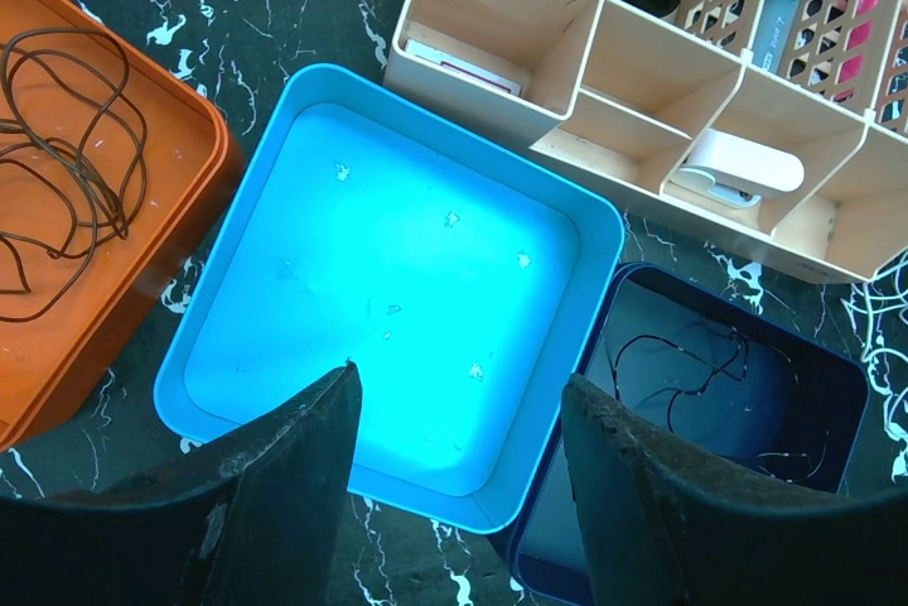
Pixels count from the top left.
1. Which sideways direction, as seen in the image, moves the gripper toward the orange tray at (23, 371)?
left
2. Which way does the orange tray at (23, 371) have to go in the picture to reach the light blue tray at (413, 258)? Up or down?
up
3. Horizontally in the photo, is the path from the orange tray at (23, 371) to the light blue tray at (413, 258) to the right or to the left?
right
